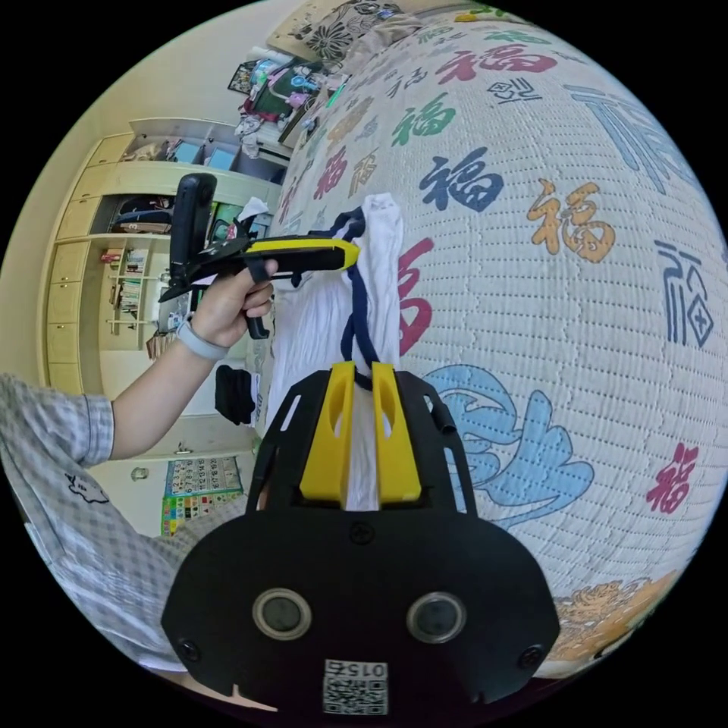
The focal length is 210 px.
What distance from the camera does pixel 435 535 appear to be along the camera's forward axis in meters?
0.043

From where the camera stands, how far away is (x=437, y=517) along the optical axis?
48 millimetres

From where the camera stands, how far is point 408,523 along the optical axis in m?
0.046

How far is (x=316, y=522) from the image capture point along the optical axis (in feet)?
0.153

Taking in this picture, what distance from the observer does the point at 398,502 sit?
5.9 centimetres

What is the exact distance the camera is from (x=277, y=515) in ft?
0.155
